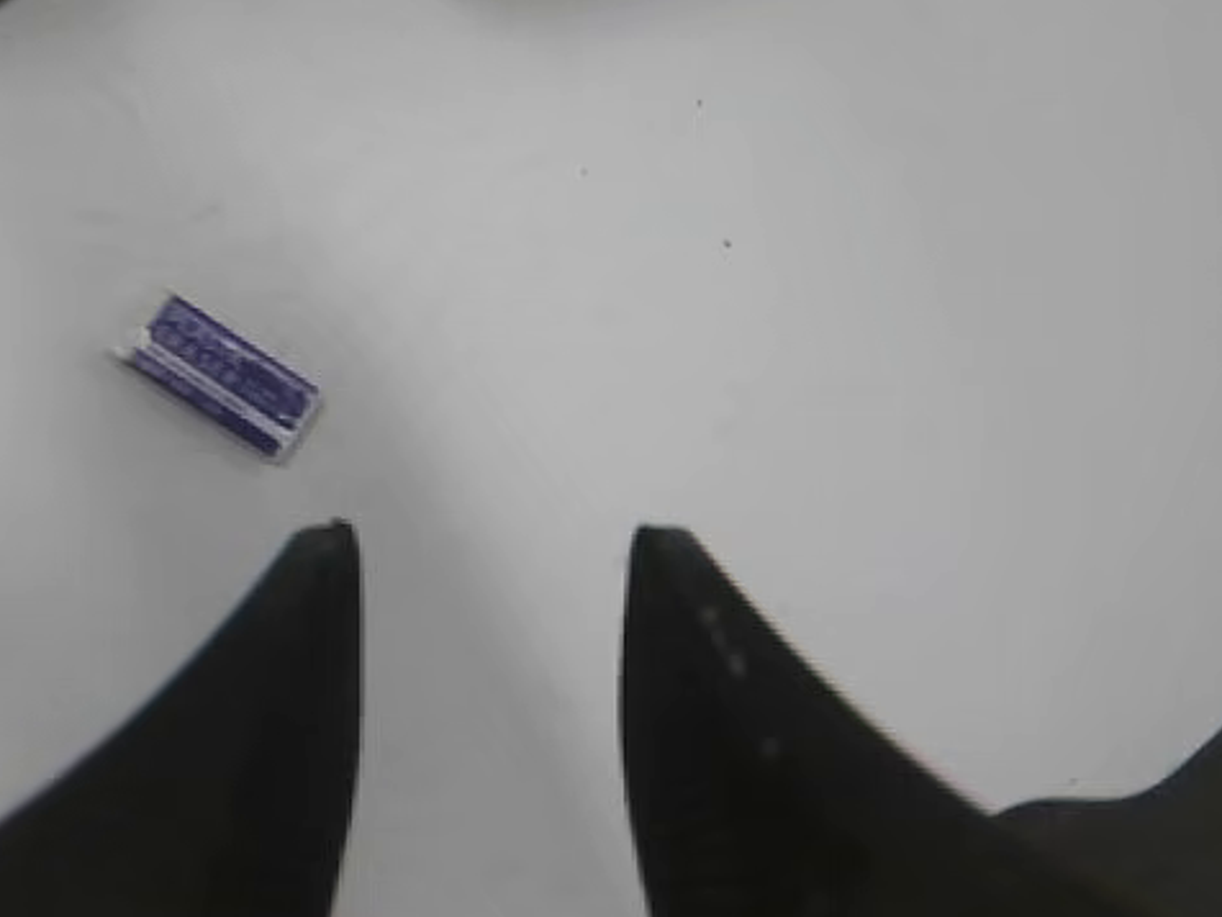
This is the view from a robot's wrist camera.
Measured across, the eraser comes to 0.020 metres.
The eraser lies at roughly 0.295 metres from the camera.
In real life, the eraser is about 0.044 metres long.
